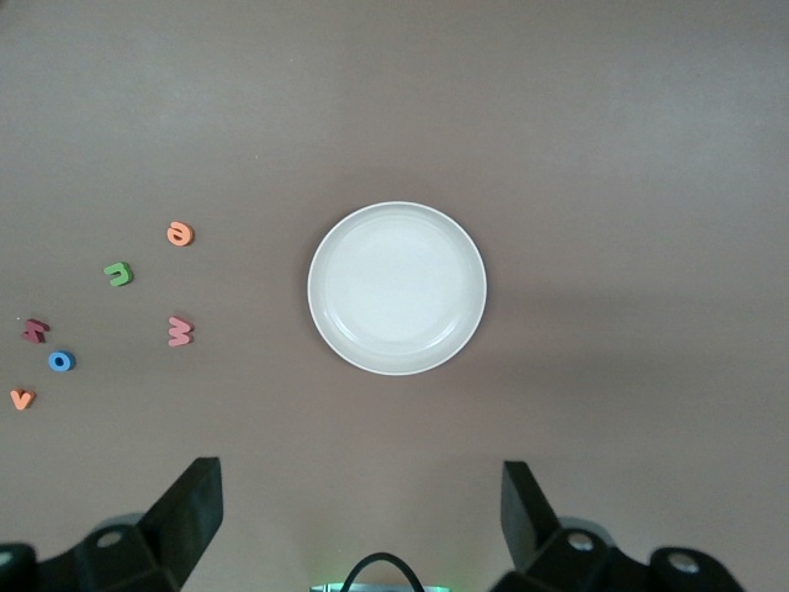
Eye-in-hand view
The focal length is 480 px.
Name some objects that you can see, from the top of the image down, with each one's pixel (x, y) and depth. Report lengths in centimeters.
orange letter: [179, 233]; 52.8 cm
white plate: [395, 287]; 55.1 cm
orange letter: [22, 400]; 57.1 cm

